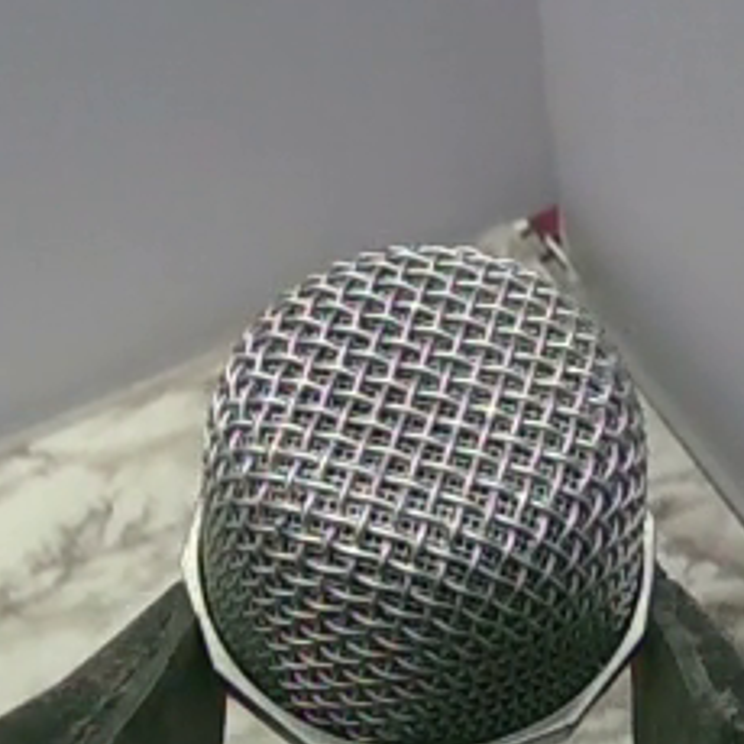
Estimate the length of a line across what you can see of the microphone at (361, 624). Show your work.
Real size ≈ 4.4 cm
Edges: (191, 596), (619, 667)
Size in pixels = sqrt((619 - 191)^2 + (667 - 596)^2) = 434 px
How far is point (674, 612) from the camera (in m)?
0.128
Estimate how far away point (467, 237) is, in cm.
86.4
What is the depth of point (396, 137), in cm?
77.9
